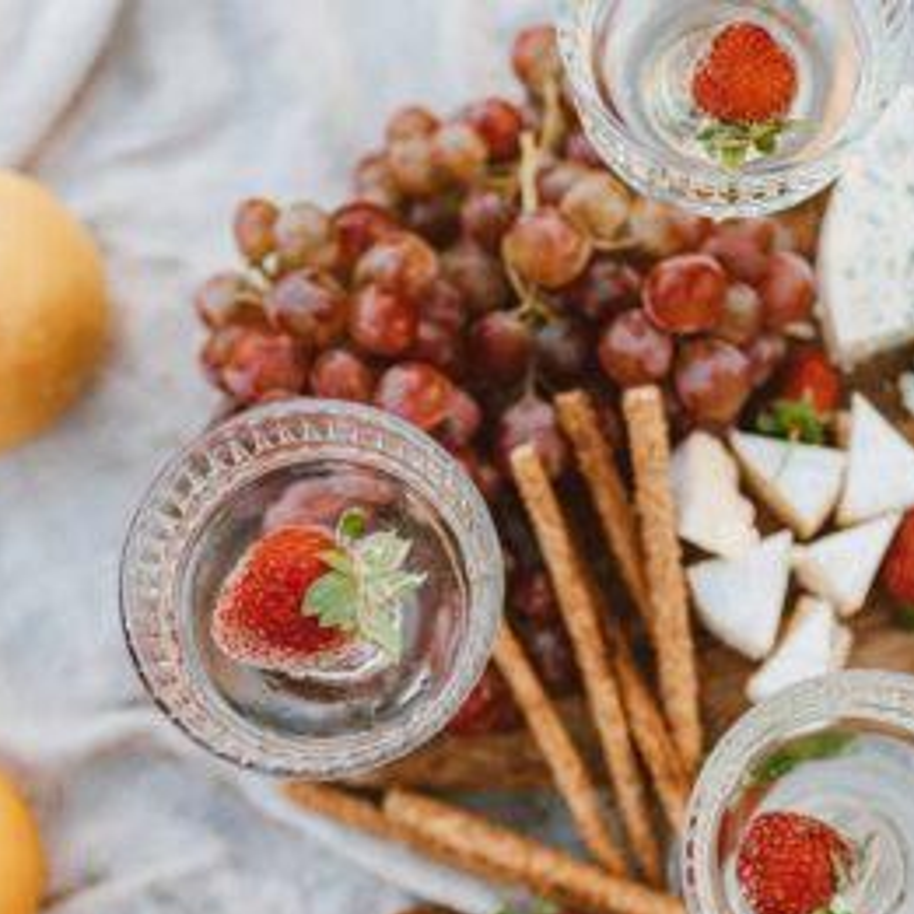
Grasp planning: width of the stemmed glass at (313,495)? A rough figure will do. It's about 95 mm across.
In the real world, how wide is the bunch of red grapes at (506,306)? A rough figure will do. Around 164 mm, I'd say.
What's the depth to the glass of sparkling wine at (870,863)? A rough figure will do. Depth: 721 mm.
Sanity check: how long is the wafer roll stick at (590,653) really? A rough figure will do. Roughly 122 mm at its longest.
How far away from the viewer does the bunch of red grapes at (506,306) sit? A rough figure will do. Looks like 779 mm.
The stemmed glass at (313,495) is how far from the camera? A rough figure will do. 728 mm.
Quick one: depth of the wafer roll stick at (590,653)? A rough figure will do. Its depth is about 773 mm.
